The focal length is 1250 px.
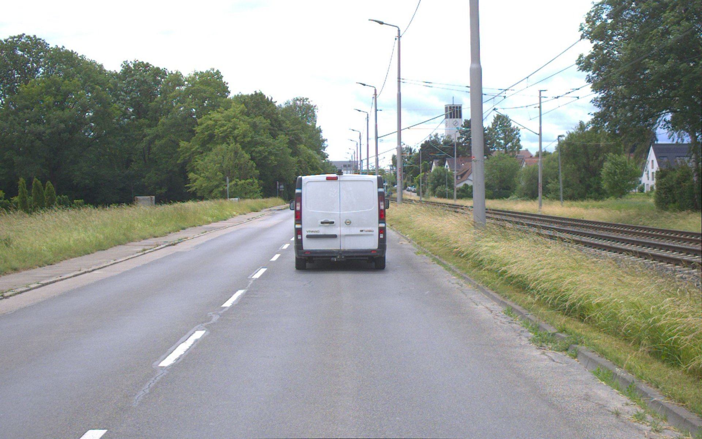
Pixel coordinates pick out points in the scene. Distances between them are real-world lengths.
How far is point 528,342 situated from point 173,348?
3.64m

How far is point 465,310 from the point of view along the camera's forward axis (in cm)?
1650

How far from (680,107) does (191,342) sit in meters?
51.3

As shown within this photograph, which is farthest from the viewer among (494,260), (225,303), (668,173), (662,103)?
(668,173)

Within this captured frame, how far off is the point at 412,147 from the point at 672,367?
46003mm

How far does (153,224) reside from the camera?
45.9 m

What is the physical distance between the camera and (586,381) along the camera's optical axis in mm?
10282

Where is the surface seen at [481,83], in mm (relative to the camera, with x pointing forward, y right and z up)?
(23547, 2496, 2459)

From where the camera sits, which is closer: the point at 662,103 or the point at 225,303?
the point at 225,303

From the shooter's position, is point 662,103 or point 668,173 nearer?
point 662,103

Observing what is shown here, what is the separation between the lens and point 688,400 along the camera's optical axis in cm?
866

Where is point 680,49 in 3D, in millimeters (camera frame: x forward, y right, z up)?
(59369, 15705, 7798)

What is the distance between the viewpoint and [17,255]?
26.1 m

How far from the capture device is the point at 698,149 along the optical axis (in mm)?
71666

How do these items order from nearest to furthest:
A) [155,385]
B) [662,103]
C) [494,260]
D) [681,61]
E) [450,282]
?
[155,385] → [494,260] → [450,282] → [681,61] → [662,103]

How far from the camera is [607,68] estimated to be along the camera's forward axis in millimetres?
64666

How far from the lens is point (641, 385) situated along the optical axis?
9562mm

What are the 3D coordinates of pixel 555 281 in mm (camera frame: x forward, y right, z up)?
(14609, 2413, -766)

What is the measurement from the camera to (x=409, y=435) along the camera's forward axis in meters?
8.02

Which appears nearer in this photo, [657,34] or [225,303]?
[225,303]

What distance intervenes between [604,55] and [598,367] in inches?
2257

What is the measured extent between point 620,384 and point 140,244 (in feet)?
92.8

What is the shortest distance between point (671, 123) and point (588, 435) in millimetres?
56873
